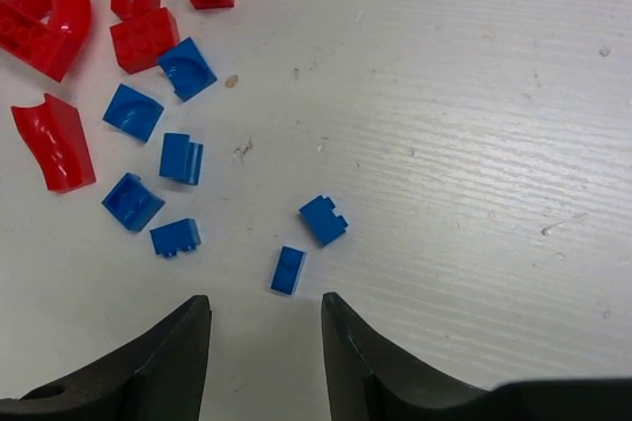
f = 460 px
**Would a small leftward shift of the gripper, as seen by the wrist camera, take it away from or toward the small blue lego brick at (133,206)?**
Toward.

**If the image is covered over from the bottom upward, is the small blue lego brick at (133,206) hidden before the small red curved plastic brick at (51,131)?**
Yes.

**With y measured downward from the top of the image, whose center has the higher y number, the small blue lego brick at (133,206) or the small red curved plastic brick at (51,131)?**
The small blue lego brick.

